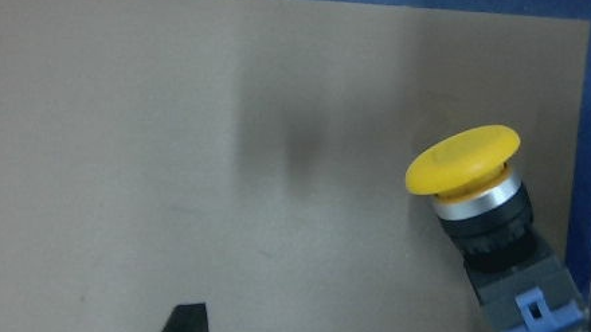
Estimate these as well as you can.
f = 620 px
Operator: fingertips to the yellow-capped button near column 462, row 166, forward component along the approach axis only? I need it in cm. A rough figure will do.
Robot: 3cm
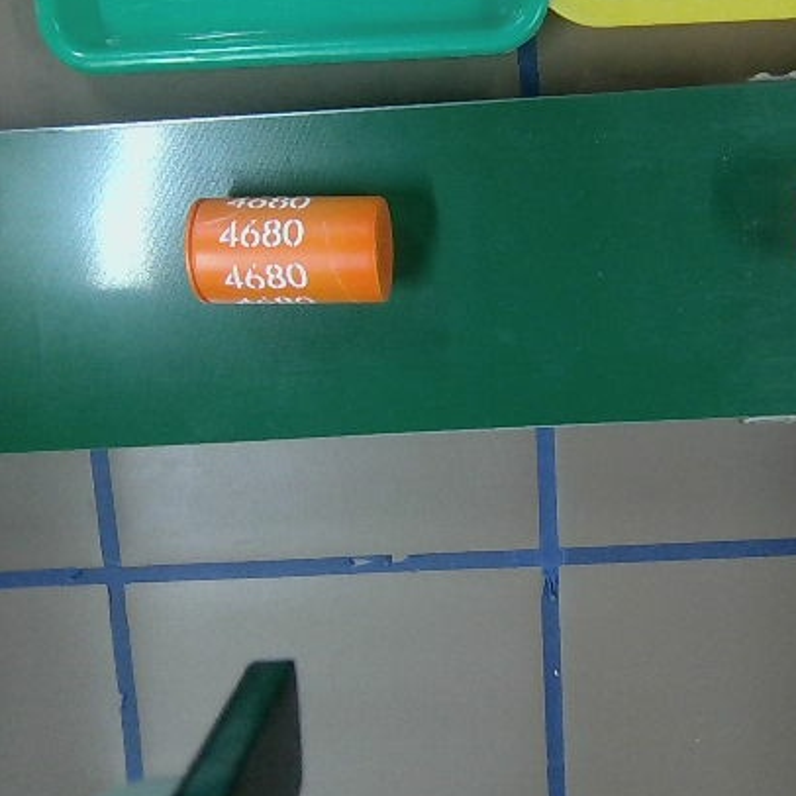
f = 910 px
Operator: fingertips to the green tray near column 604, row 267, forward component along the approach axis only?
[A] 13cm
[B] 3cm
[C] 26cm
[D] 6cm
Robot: C
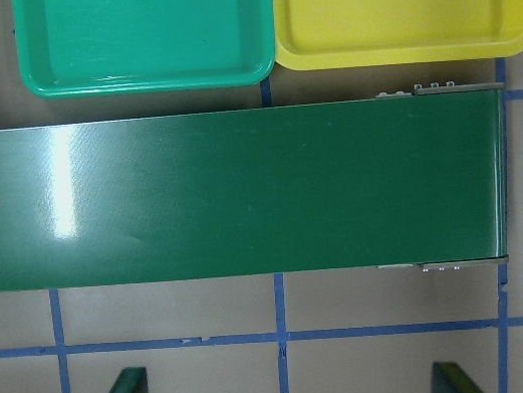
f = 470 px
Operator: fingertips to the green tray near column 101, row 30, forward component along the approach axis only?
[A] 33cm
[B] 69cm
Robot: A
